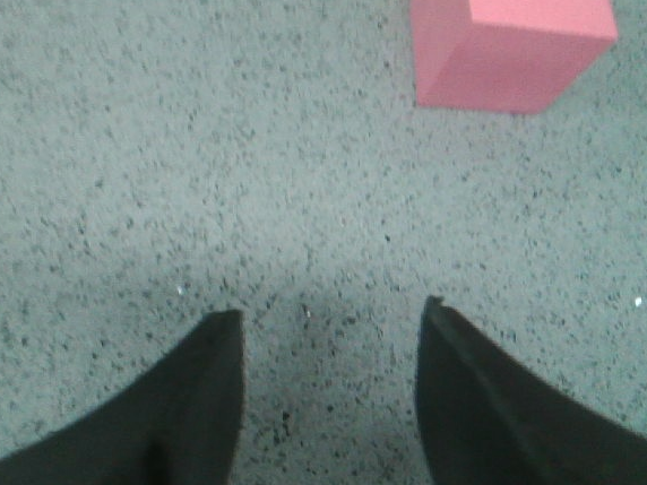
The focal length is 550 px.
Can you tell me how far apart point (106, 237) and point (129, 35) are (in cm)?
9.0

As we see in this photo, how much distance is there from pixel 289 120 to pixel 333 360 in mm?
101

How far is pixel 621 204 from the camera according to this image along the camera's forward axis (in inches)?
9.84

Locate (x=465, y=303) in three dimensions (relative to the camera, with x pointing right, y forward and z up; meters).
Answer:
(0.057, 0.223, -0.024)

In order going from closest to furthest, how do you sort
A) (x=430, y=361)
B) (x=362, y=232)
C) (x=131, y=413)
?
(x=131, y=413) < (x=430, y=361) < (x=362, y=232)

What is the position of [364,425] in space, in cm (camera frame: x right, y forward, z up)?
(1.5, 20.3, -6.5)

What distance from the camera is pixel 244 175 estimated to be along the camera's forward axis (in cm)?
22.3

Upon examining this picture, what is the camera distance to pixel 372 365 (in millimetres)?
210

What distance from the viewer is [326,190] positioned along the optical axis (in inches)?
8.95

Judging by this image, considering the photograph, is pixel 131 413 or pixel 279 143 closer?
pixel 131 413

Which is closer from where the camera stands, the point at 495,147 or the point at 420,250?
the point at 420,250

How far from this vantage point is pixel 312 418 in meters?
0.201

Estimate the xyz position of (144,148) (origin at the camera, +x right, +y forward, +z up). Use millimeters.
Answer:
(-71, 219, 37)

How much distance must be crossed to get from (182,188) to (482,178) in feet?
0.419

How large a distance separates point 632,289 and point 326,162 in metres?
0.141

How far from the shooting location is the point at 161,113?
0.225m

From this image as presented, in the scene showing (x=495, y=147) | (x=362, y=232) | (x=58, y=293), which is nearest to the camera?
(x=58, y=293)

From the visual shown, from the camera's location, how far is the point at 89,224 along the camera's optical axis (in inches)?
8.16

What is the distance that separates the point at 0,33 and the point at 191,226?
11.2 centimetres

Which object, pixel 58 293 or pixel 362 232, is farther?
pixel 362 232

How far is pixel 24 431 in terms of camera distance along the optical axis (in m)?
0.184

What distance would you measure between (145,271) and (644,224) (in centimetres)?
21.4

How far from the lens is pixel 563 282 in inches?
9.19
